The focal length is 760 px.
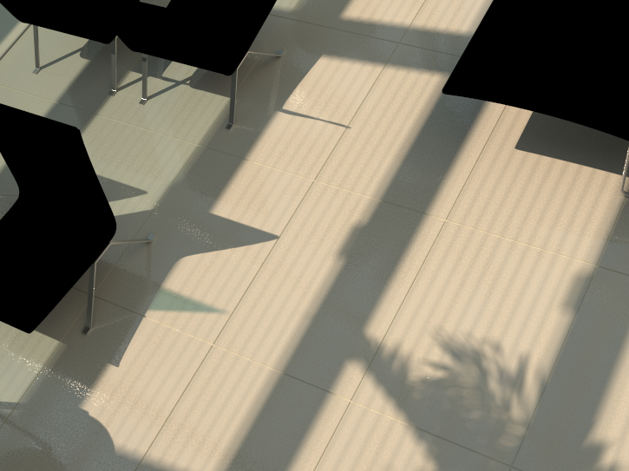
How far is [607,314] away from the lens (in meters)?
3.54

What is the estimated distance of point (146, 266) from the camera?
4.33 meters

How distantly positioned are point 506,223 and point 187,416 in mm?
1920

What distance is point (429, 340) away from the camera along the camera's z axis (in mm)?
3677

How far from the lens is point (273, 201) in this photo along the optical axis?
4400 mm

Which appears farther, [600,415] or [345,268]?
[345,268]

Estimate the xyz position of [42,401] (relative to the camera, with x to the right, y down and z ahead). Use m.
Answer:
(-1.43, 0.87, 3.98)

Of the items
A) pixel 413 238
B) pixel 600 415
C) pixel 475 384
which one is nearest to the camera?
pixel 600 415

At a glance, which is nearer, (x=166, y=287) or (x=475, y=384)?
(x=475, y=384)

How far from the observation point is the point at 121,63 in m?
5.37

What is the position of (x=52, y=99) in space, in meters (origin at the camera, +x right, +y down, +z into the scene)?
(-1.73, -0.88, 5.32)

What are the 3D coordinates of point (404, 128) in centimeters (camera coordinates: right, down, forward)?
(53, -61, 449)

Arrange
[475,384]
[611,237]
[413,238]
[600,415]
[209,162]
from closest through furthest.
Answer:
[600,415] < [475,384] < [611,237] < [413,238] < [209,162]

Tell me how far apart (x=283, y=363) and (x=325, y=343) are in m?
0.24

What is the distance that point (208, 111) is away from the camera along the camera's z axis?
4930 mm

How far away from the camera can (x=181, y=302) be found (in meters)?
4.14

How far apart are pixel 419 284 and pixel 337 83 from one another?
156 centimetres

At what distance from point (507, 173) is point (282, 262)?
132cm

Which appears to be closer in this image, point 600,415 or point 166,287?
point 600,415

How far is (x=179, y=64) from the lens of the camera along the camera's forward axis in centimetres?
524

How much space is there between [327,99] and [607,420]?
255cm

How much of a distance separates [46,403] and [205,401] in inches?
34.4

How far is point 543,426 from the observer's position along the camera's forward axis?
3.30 meters
